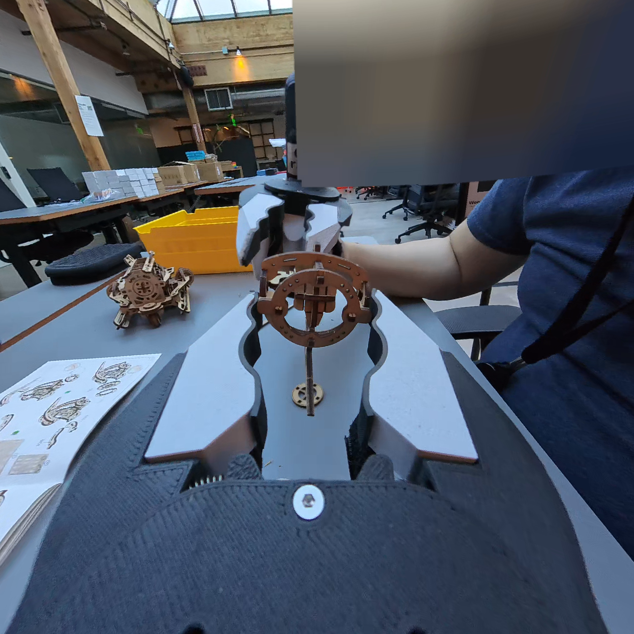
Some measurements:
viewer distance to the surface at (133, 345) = 0.345 m
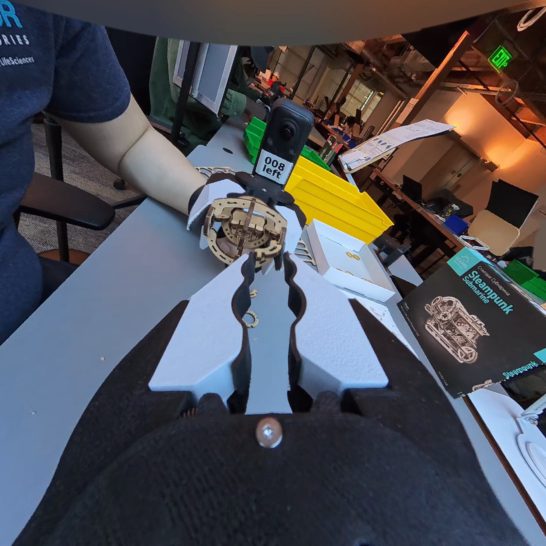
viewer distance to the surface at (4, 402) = 0.150 m
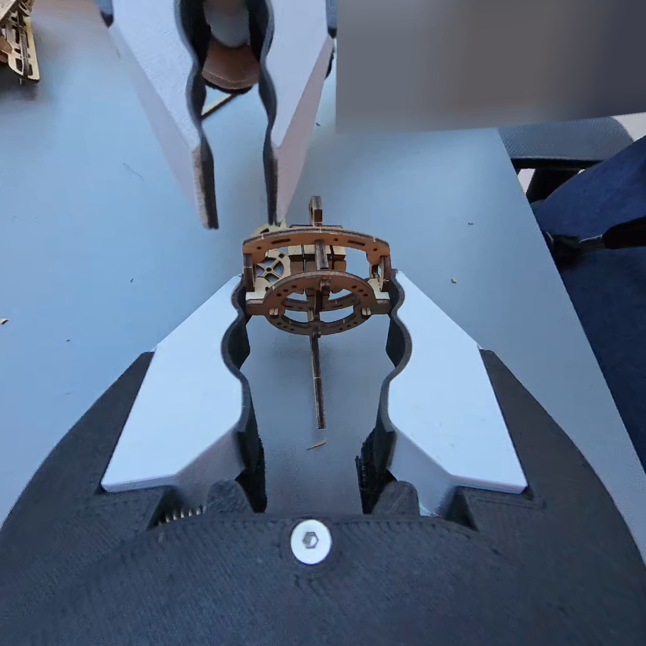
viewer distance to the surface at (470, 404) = 0.077 m
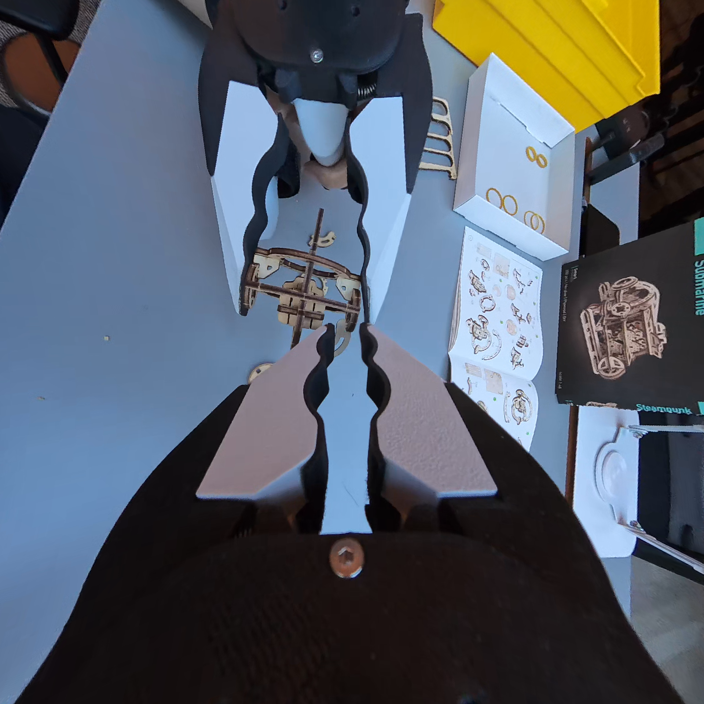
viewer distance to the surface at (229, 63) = 0.129 m
